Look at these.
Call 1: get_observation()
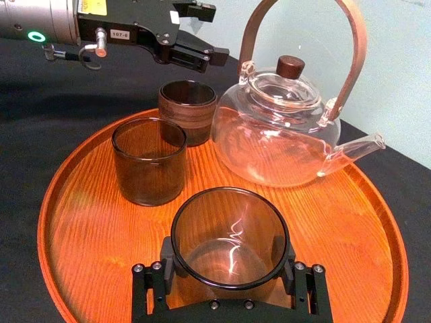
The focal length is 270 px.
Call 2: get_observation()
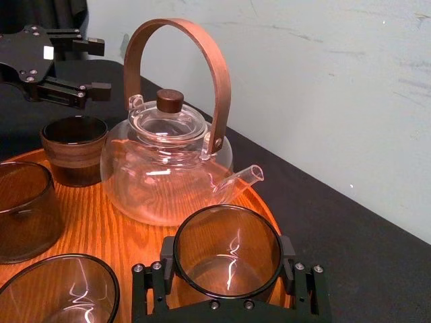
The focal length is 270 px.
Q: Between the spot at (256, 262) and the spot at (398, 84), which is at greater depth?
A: The spot at (398, 84)
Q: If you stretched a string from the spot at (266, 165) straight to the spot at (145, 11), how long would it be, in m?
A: 0.46 m
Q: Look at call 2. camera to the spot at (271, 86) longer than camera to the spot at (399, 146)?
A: Yes
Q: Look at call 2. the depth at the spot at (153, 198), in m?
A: 0.25 m
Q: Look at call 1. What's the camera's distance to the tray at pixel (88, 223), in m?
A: 0.23 m
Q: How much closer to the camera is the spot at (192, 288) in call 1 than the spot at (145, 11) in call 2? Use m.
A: 0.44 m
